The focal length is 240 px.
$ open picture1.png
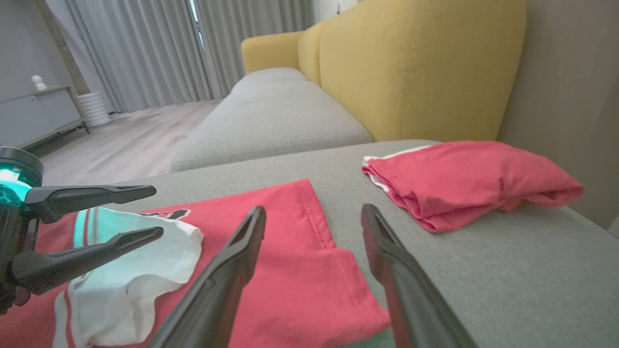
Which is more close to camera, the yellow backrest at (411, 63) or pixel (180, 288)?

pixel (180, 288)

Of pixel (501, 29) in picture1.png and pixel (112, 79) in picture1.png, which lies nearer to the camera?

pixel (501, 29) in picture1.png

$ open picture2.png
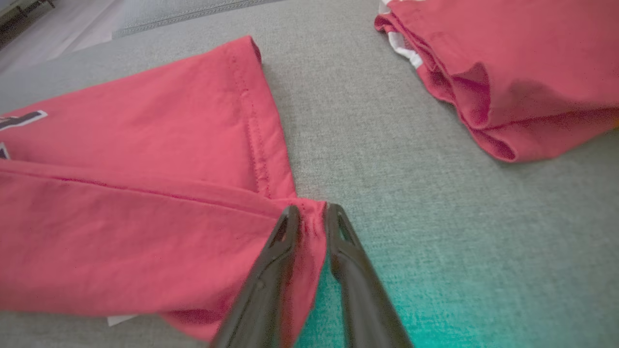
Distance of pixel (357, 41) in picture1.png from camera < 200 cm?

yes

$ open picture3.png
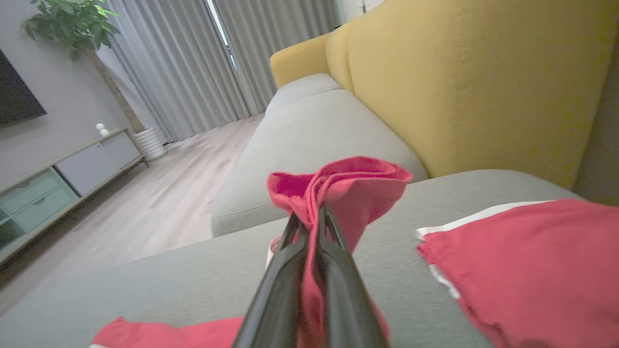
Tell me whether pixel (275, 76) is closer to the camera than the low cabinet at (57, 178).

no

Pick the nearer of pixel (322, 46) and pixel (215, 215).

pixel (215, 215)

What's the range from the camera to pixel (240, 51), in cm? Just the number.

307.2

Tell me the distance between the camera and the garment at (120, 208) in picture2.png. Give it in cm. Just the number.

11.4

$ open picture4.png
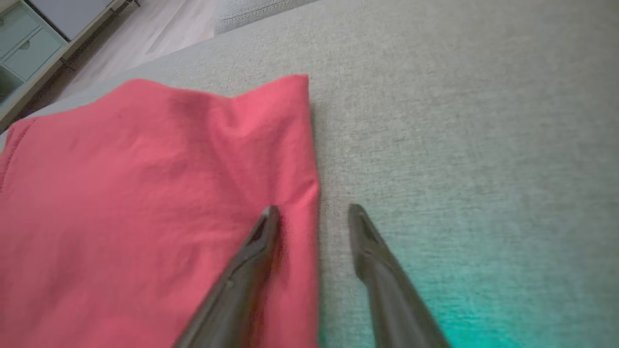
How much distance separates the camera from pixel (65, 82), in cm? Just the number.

171.3

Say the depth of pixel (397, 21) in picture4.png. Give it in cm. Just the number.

16.7

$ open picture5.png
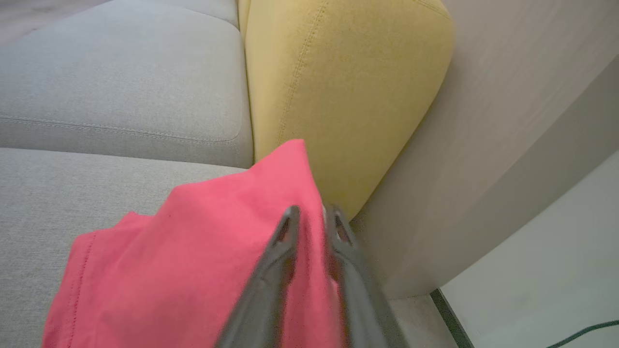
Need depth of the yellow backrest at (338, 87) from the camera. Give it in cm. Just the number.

37.7

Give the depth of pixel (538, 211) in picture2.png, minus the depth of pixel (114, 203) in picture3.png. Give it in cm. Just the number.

-191.0

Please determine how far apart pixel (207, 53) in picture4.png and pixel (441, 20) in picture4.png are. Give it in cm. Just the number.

22.1

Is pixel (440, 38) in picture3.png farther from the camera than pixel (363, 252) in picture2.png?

yes

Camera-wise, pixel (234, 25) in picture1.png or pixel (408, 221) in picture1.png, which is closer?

pixel (408, 221) in picture1.png

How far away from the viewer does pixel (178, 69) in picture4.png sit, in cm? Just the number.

25.5

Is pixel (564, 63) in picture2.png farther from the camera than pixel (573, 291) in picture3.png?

no

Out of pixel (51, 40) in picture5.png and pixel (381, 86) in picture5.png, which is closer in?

pixel (381, 86) in picture5.png

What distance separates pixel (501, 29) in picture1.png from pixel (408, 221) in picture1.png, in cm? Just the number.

52.2

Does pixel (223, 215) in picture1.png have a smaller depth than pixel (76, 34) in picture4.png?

yes

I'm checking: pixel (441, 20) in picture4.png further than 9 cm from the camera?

yes

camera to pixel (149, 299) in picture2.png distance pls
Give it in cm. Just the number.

9.3

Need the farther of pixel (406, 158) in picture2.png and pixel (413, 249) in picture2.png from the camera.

pixel (406, 158) in picture2.png

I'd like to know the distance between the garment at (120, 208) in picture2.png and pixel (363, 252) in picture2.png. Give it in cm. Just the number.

11.5

